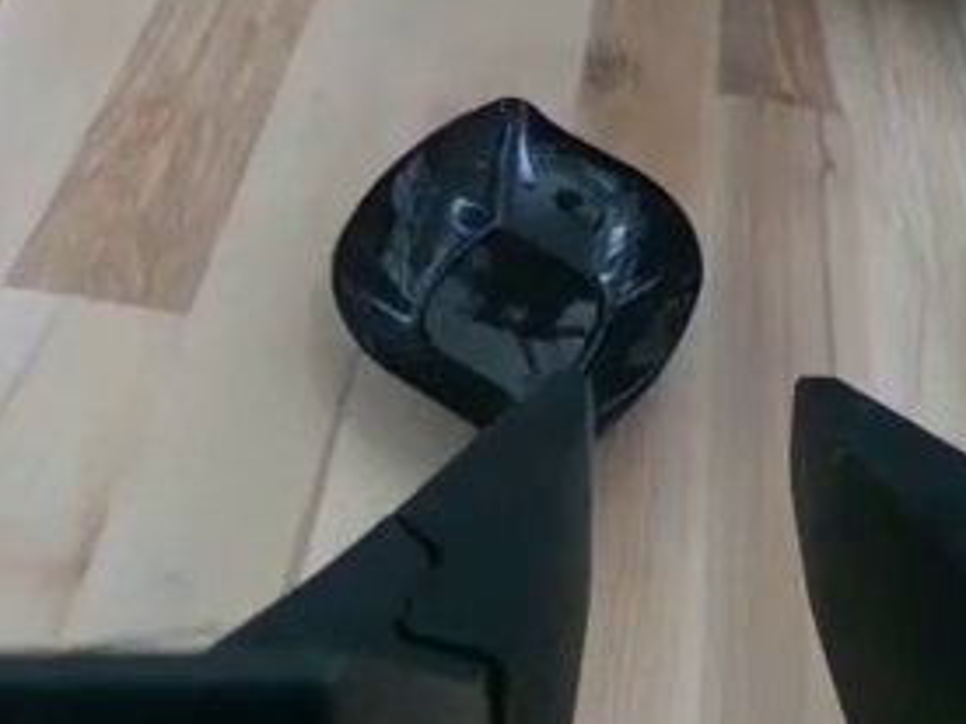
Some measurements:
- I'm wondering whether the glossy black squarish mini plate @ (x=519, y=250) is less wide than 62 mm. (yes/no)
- No
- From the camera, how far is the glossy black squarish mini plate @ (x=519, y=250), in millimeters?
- 291 mm
